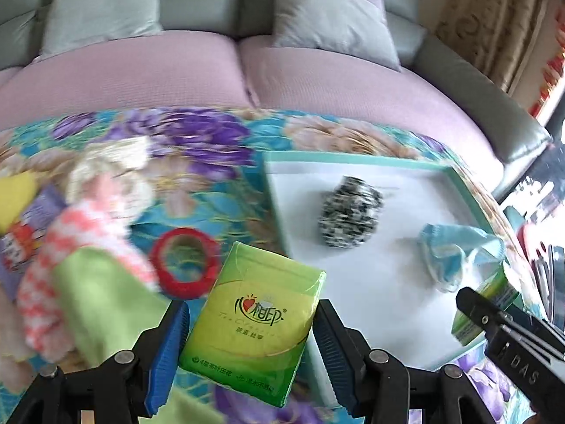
- breadth of the green tissue pack @ (248, 337): 4.4 cm
- camera range to the green tissue pack @ (248, 337): 10.0 cm
- the tray @ (379, 286) z distance from camera: 21.7 cm
- the blue face mask @ (452, 248) observed depth: 21.0 cm
